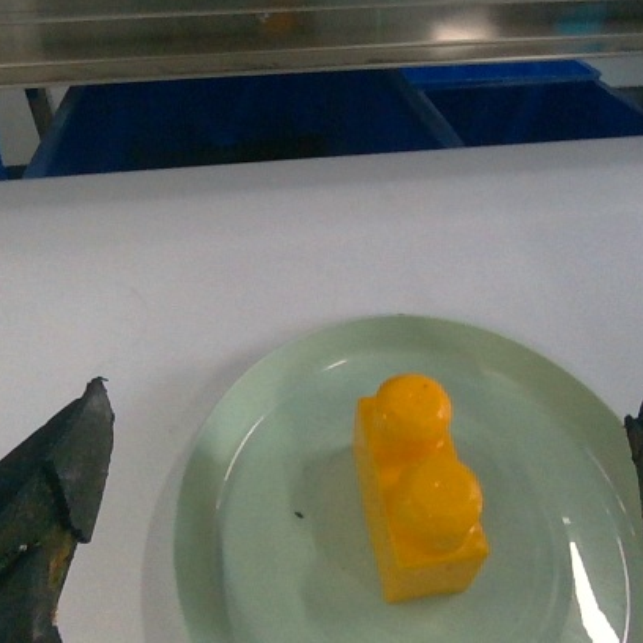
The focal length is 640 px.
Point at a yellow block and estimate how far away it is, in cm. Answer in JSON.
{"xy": [419, 492], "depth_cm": 19.4}
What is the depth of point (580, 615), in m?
0.22
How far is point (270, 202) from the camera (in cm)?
38.3
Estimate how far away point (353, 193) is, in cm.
39.2
